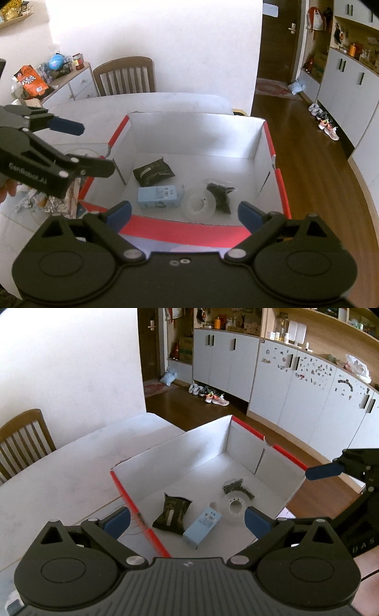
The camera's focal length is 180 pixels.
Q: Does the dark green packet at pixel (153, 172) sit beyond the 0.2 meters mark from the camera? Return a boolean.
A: true
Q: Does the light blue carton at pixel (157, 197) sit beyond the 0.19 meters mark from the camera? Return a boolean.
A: true
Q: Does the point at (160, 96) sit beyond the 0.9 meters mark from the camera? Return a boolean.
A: false
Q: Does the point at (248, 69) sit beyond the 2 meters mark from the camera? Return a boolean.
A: false
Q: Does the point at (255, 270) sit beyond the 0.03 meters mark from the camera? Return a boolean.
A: true
